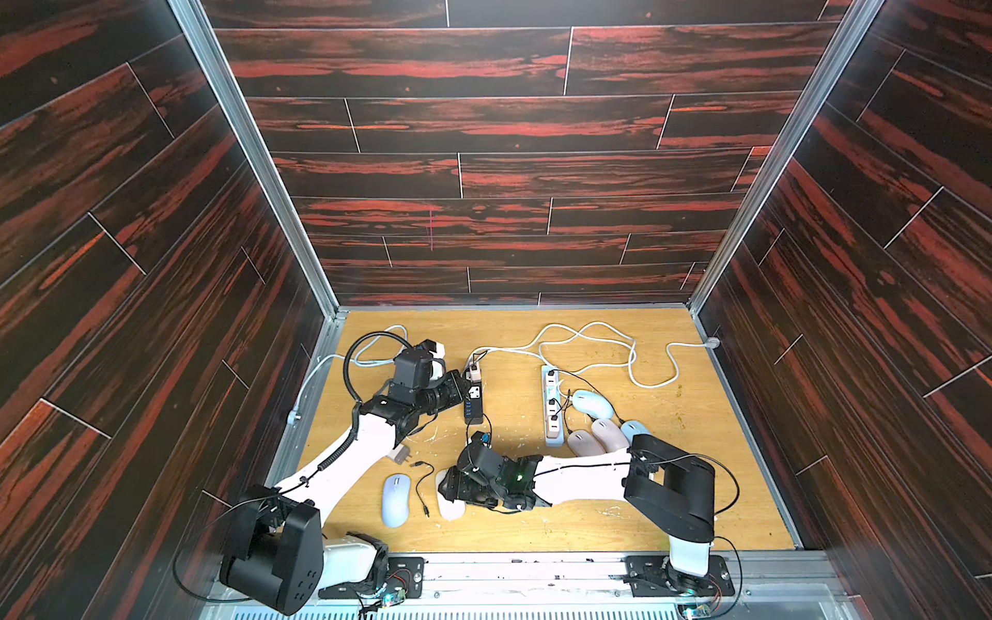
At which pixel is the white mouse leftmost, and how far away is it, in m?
(396, 487), 0.838 m
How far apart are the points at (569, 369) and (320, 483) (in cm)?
75.5
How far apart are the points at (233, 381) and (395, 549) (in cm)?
49.5
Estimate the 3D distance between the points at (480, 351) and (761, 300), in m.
0.743
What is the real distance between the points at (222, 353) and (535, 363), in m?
0.742
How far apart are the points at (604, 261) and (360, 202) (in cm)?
69.1
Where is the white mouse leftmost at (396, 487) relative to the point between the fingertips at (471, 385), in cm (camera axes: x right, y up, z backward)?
-16.5, -22.5, 1.1
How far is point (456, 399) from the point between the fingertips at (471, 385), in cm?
10.8
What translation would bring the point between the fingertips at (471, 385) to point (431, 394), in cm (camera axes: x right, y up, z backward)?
-6.7, -0.3, 13.6
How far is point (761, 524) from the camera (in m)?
0.824
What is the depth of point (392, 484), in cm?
84.9
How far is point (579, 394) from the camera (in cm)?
97.5
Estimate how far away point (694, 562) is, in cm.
60.1
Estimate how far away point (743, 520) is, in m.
0.829
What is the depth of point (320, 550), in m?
0.441
